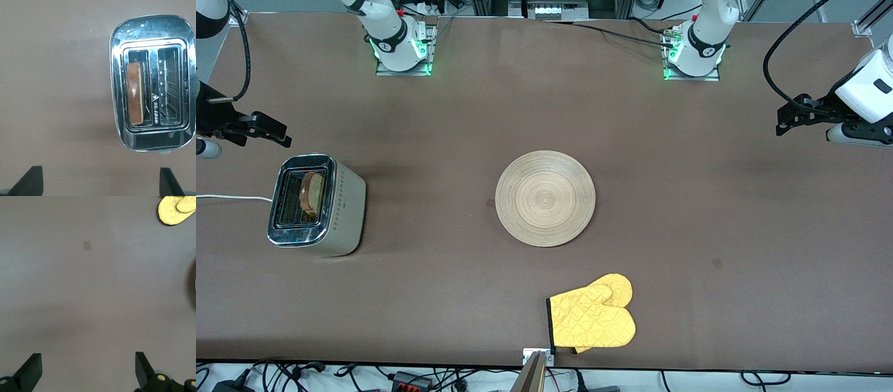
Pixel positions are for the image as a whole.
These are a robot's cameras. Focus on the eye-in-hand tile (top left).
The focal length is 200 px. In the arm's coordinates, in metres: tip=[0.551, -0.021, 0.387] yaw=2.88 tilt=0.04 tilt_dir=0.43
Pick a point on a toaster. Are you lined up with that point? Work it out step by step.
Toaster: pixel (153, 96)
Going straight down, the gripper lands at: (113, 114)
Gap right in the picture ≈ 0.075 m
Gap up in the picture ≈ 0.034 m
Picture right, in the arm's axes = (cos(yaw), sin(yaw)) = (cos(2.88), sin(2.88)) = (-0.966, 0.259)
Picture up, in the arm's axes = (-sin(yaw), cos(yaw)) = (-0.259, -0.966)
Move = gap right × picture right + gap up × picture up = 0.075 × (-0.966, 0.259) + 0.034 × (-0.259, -0.966) = (-0.081, -0.013) m
New position = tip + move = (0.551, -0.021) + (-0.081, -0.013) = (0.470, -0.034) m
Length of the move = √((-0.081)² + (-0.013)²) = 0.082 m
Lined up (within 0.02 m)? 0.082 ≥ 0.02, so no
